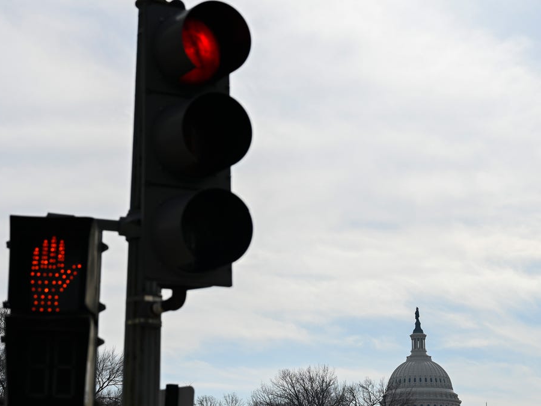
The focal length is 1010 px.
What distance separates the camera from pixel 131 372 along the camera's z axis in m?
3.81

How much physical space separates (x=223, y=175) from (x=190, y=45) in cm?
53

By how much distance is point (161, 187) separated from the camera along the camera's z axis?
3851 millimetres

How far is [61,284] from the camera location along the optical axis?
365cm

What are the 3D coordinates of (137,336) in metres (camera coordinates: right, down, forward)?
(-0.50, 0.51, 3.85)

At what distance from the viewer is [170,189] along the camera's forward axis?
3.86 meters

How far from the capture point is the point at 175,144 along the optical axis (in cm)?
377

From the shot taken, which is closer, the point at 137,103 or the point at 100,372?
the point at 137,103

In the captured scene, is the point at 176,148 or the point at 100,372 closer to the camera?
the point at 176,148

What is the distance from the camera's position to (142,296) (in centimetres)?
384

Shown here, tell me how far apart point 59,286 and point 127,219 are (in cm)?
40

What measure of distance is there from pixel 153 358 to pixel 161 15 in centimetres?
139

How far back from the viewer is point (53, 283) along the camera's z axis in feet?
12.0

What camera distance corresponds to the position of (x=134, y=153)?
13.2 ft

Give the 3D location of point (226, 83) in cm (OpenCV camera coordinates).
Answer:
(-18, -49, 412)

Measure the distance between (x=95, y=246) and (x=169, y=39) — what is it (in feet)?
2.80

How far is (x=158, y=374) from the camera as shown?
12.6 ft

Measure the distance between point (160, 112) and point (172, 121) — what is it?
0.19 meters

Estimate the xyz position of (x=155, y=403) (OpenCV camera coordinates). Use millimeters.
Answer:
(-432, 758, 3822)

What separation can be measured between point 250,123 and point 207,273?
61 centimetres

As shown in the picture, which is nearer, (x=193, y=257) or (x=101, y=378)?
(x=193, y=257)
